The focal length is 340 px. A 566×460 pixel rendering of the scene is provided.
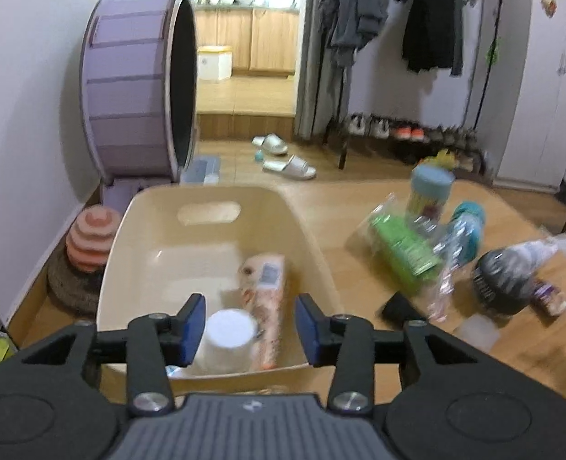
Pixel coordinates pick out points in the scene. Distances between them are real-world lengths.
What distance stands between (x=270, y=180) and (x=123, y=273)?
55.79 inches

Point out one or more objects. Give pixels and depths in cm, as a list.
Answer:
- white cylindrical cup [228, 340]: 17.6 cm
- teal-capped white bottle [463, 230]: 33.1 cm
- cream plastic bin [164, 244]: 31.5 cm
- green sachet bag [401, 249]: 31.9 cm
- wooden bench [347, 208]: 43.6 cm

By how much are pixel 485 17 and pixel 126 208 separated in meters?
2.384

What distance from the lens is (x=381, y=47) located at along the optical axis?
1.819 m

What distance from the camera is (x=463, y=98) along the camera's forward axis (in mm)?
2002

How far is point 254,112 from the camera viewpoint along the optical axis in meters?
2.031

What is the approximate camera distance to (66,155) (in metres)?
0.984

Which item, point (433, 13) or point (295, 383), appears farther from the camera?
point (433, 13)

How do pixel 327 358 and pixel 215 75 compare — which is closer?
pixel 327 358

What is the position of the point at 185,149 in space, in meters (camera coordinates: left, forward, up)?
(0.450, 1.508, 0.373)

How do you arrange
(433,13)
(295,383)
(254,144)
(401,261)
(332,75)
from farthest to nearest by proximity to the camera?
(254,144)
(332,75)
(433,13)
(401,261)
(295,383)

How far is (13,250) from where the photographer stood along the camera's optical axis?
0.699m

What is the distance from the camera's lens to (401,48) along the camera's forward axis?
1.815 m

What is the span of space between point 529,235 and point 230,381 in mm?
500

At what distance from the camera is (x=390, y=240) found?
1.073ft

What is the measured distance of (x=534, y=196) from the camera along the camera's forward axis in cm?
188.5

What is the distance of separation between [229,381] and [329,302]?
0.270 ft

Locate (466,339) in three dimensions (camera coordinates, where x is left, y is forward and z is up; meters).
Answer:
(-0.161, 0.255, -0.095)
